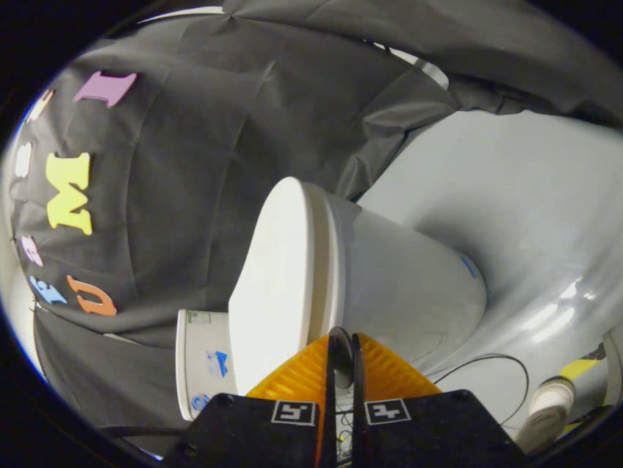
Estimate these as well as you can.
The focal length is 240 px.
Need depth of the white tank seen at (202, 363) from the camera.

I'd estimate 0.428 metres.

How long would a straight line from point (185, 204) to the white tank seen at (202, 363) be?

approx 0.672 metres

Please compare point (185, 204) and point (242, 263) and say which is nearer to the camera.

Point (185, 204), by the look of it.

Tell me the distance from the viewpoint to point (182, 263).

That's 1.000 metres.

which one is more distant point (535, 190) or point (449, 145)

I'd go with point (449, 145).

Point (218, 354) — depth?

That's 0.472 metres.

